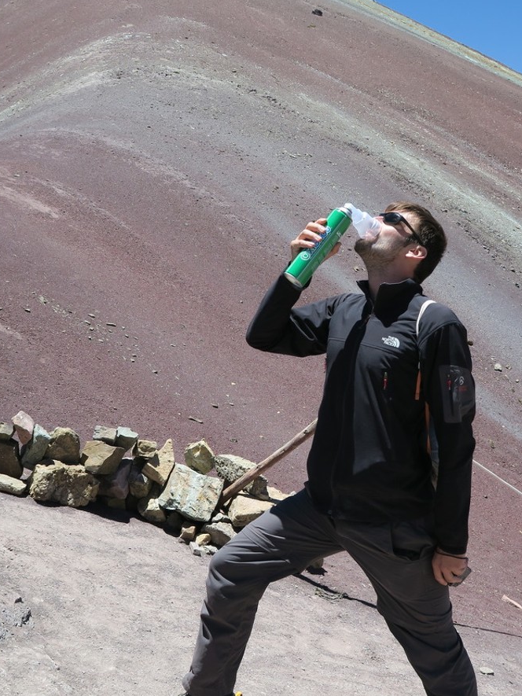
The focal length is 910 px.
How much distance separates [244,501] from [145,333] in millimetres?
3922

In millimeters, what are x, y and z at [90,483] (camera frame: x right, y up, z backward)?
(-1203, -958, -6499)

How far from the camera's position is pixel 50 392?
831 cm

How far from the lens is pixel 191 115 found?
1777 centimetres

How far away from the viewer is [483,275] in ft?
53.6

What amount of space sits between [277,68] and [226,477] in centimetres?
1769

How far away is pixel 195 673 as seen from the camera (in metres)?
3.44

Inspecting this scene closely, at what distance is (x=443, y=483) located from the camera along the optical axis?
10.0 feet

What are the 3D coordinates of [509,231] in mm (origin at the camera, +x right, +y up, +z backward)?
(5187, 2434, -18745)

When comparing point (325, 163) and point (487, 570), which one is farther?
point (325, 163)

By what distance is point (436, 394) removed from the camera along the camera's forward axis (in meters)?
3.03

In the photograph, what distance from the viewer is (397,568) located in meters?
3.14

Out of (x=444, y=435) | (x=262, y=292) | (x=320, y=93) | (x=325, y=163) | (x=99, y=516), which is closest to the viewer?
(x=444, y=435)

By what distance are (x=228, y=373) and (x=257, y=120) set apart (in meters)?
9.71

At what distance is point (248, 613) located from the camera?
3419 mm

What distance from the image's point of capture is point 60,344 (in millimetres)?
9157

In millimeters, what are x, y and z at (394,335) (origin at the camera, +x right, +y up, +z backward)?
(464, 44, -3143)

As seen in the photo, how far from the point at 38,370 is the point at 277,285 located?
219 inches

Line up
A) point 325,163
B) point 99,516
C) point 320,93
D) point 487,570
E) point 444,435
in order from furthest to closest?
point 320,93 > point 325,163 > point 487,570 > point 99,516 > point 444,435

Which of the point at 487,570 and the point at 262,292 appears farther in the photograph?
the point at 262,292

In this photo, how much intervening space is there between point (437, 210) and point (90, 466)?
1334 cm

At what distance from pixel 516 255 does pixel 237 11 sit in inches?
522

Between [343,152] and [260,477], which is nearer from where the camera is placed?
[260,477]
